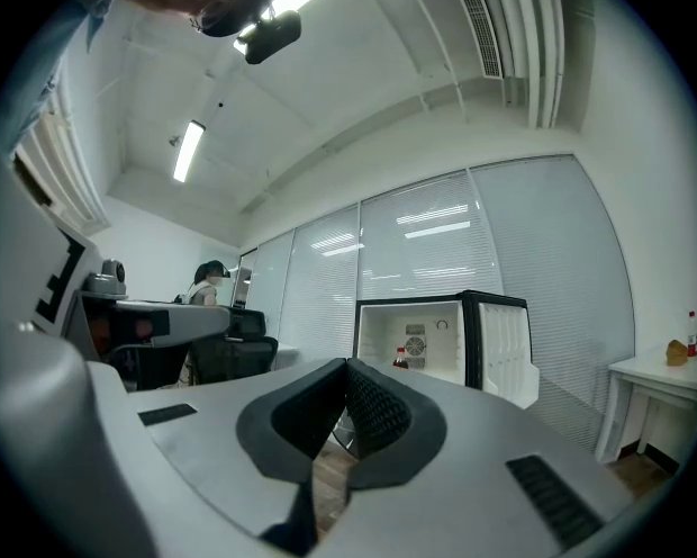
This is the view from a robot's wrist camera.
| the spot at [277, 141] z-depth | 77.8 in |
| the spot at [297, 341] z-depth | 71.1 in |
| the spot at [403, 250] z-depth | 53.2 in |
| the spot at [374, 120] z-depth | 69.4 in |
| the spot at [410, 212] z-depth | 54.2 in |
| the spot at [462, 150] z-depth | 45.9 in |
